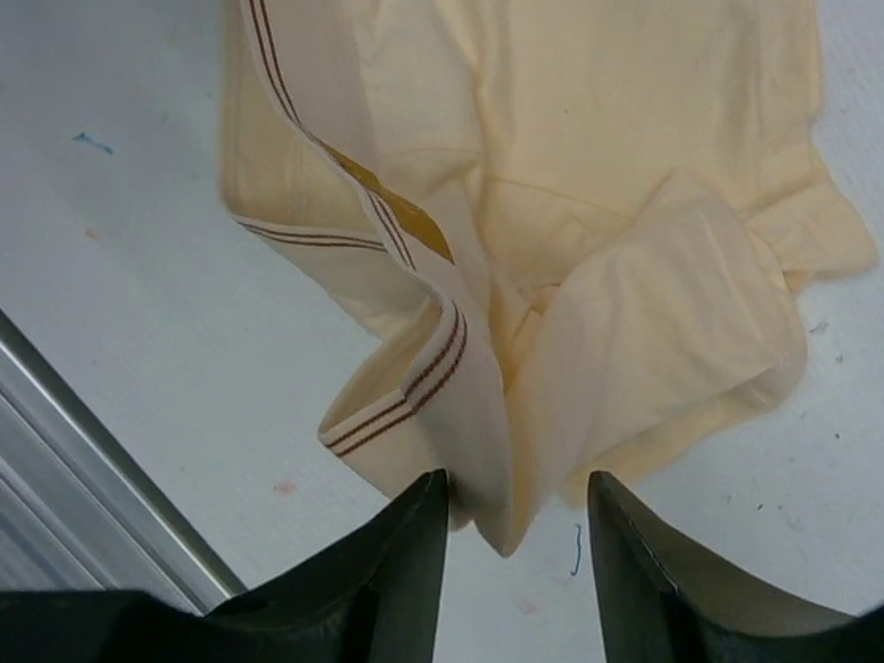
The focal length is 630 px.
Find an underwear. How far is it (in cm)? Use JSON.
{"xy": [552, 177], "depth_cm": 23.5}
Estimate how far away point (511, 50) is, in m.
0.224
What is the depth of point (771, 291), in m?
0.229
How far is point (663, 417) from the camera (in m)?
0.238
